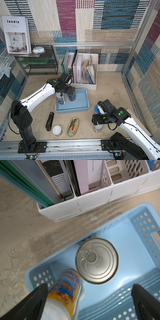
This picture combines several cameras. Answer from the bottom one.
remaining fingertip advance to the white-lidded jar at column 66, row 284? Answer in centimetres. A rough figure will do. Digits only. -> 5
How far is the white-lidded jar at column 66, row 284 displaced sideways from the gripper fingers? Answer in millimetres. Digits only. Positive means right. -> -46
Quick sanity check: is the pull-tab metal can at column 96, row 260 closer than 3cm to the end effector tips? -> No.
